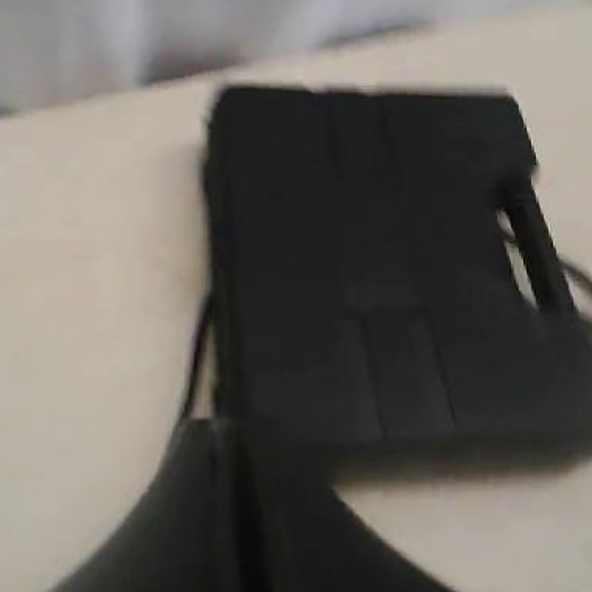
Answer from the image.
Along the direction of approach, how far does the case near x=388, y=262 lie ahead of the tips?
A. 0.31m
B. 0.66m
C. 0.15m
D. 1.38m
A. 0.31m
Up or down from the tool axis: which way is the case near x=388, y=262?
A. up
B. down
B. down
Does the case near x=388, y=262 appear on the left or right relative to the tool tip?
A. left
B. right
B. right
